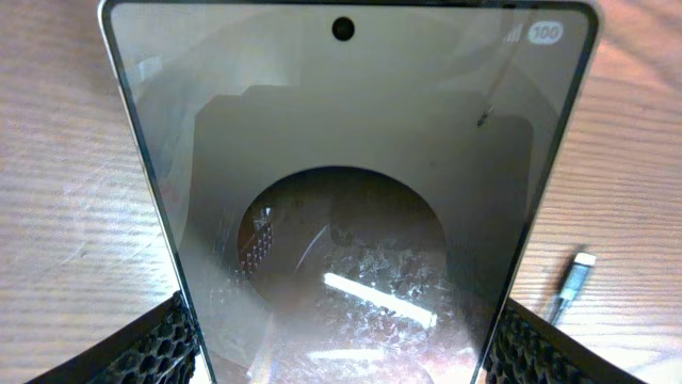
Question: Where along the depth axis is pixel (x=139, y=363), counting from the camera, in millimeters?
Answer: Roughly 72 millimeters.

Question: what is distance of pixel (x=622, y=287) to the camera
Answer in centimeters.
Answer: Roughly 22.1 centimeters.

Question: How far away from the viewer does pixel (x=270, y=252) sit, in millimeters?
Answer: Roughly 81 millimeters.

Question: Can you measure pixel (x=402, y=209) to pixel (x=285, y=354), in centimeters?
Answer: Roughly 5.1 centimeters.

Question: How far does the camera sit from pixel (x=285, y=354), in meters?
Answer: Roughly 0.092 meters.

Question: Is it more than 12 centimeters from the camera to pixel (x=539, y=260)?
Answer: Yes.

